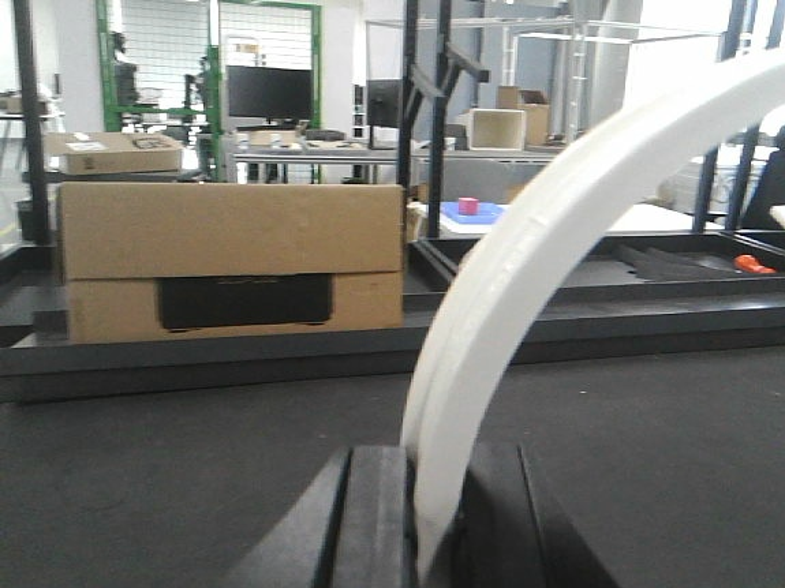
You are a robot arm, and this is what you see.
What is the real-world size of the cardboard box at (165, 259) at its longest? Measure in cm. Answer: 45.2
